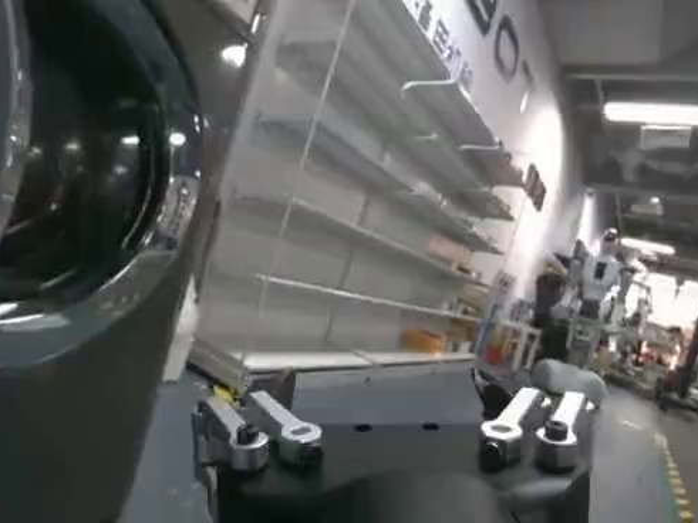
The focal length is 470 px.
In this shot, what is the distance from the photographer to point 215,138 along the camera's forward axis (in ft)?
2.84

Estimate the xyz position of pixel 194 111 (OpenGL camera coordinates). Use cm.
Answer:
(-26.1, 25.3, -79.3)

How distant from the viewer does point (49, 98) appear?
2.297 feet

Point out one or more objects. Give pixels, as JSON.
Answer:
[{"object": "dark round glass window", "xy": [64, 185]}]

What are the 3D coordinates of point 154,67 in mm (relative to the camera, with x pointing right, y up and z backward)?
(-304, 303, -735)

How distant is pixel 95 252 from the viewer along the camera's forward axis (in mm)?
773

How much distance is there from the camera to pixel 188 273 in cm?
93.7

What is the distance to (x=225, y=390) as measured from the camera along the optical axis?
1.84 metres

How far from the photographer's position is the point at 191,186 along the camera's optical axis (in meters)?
0.82

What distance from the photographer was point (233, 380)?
6.002ft

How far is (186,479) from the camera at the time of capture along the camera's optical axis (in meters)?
1.11
